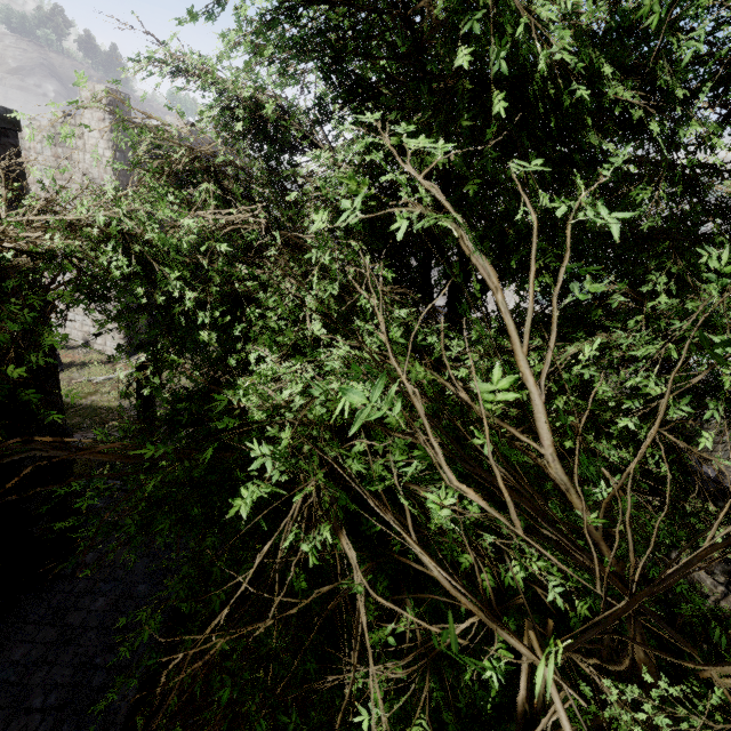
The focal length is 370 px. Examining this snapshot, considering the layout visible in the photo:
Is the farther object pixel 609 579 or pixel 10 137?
pixel 10 137

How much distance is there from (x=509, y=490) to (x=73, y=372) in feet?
72.5

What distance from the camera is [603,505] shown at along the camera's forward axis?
122 centimetres

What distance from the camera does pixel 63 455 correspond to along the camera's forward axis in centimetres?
128

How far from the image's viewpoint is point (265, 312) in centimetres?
346

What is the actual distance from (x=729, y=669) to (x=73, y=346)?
2588cm

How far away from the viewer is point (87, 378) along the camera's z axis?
16938mm

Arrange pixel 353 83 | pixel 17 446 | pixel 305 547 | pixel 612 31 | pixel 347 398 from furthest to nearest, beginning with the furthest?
pixel 353 83 → pixel 612 31 → pixel 17 446 → pixel 305 547 → pixel 347 398

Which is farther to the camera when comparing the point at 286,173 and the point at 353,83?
the point at 286,173

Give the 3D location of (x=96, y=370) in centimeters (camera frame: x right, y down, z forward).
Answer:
(-1296, 25, 1761)

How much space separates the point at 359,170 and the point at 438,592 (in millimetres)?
4785

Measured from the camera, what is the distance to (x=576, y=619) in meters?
1.33

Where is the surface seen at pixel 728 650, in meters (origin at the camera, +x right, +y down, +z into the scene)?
(3.64, 2.86, 3.66)

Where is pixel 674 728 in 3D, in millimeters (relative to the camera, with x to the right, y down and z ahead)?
(781, 916, 923)

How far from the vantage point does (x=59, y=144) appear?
16.7 meters

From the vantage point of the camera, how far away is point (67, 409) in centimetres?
1501

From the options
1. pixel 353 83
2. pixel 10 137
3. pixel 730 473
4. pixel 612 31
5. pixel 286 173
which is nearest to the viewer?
pixel 612 31

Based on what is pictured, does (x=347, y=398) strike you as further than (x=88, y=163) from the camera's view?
No

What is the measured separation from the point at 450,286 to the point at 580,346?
124 inches

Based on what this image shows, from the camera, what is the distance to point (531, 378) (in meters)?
1.11

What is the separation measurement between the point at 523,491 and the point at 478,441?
0.77 ft

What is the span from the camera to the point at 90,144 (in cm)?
1603

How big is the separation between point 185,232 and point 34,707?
8.69 meters
